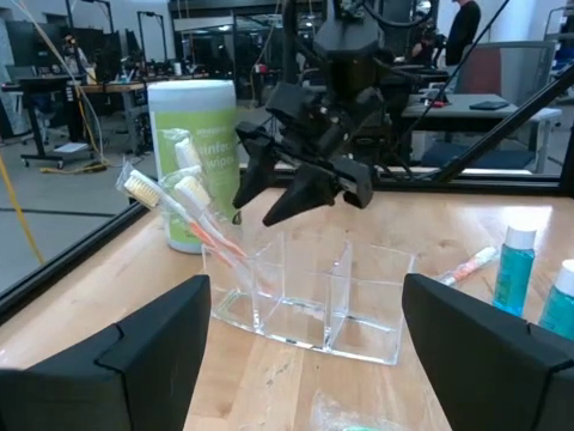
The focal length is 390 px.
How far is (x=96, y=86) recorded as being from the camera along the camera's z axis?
11.094 ft

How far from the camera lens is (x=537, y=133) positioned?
1.803 meters

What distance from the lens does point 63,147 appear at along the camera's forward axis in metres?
3.924

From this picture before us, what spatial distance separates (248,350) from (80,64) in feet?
12.788

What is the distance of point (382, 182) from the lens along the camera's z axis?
732 millimetres

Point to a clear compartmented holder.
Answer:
(313, 293)

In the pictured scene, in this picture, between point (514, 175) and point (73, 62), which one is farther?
point (73, 62)

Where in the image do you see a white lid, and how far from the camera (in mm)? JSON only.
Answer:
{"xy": [191, 93], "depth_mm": 438}

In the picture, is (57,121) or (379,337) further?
(57,121)

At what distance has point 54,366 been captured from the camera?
0.187 feet

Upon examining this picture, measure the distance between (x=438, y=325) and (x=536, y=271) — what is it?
461 millimetres

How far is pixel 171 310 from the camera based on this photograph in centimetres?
7.9

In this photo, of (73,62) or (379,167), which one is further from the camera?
(73,62)

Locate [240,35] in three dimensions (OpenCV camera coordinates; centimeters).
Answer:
(-48.4, -187.3, 401.6)

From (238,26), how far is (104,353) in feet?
14.554

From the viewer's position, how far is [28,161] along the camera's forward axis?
396.7 centimetres

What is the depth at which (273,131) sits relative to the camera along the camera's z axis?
0.480m

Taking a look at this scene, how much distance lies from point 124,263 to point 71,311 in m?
0.106

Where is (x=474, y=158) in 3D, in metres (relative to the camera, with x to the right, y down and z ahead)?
(0.321, -0.098, 0.679)
